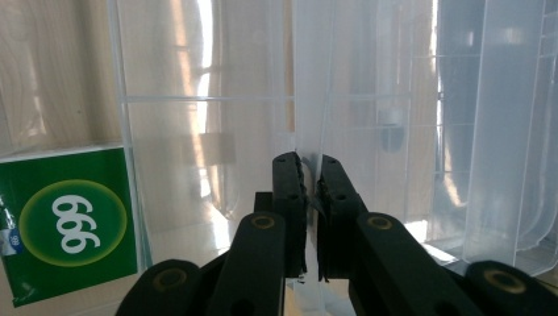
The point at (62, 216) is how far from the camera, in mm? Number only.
165
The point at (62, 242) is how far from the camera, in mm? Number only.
167
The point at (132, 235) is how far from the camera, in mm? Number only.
186
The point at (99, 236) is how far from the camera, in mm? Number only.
176
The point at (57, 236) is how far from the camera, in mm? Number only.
166
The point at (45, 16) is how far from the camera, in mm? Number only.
211
